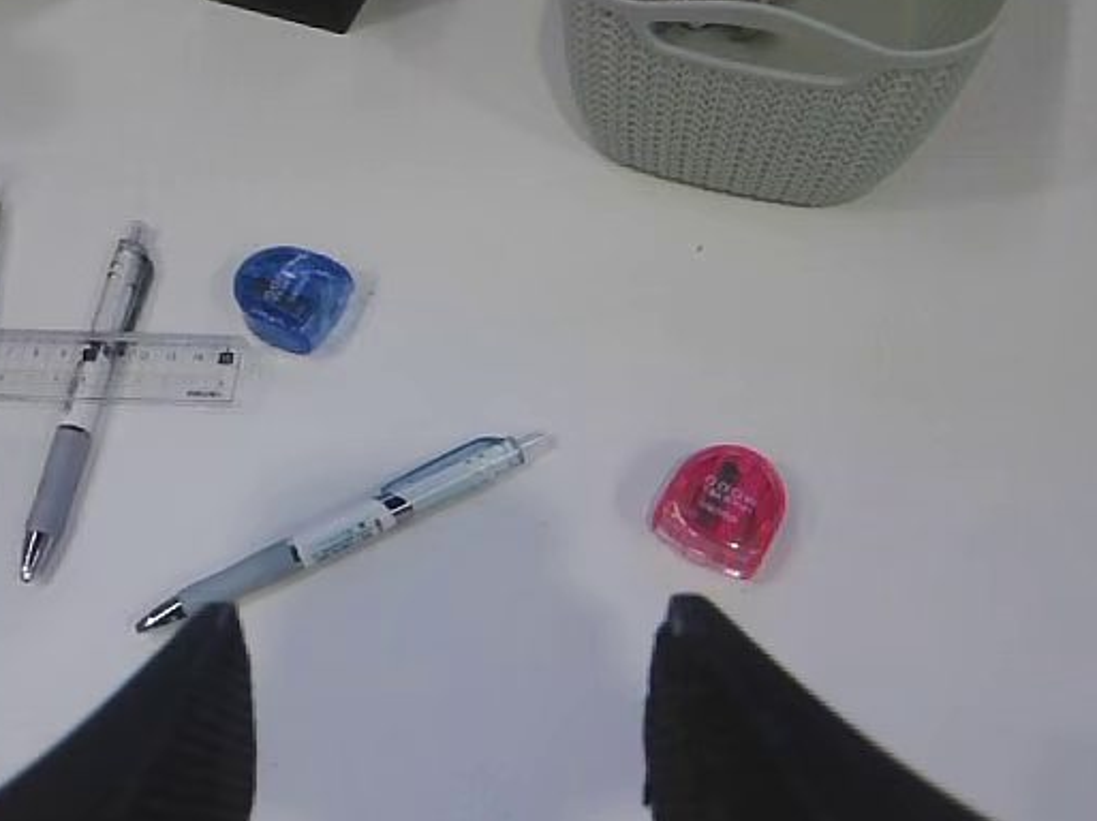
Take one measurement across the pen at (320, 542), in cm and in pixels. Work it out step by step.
True size ≈ 14.7 cm
Edges: (141, 632), (537, 434)
Size in the image = √((537 - 141)² + (632 - 434)²) = 443 px
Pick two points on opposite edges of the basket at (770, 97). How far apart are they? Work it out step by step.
True size ≈ 13.9 cm
Edges: (565, 71), (974, 71)
Size in the image = 974 - 565 = 409 px
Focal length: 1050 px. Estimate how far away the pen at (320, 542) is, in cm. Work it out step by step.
Distance from the camera = focal length × true size / size in the image = 1050 × 14.7 / 443 = 34.8 cm
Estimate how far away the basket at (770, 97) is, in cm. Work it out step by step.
Distance from the camera = focal length × true size / size in the image = 1050 × 13.9 / 409 = 35.7 cm
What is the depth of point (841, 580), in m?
0.34
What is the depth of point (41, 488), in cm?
36.2
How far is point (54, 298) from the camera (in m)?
0.41
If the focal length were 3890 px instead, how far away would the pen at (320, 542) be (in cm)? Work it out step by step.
Distance from the camera = focal length × true size / size in the image = 3890 × 14.7 / 443 = 129.1 cm
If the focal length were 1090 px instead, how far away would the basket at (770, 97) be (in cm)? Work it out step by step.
Distance from the camera = focal length × true size / size in the image = 1090 × 13.9 / 409 = 37.0 cm
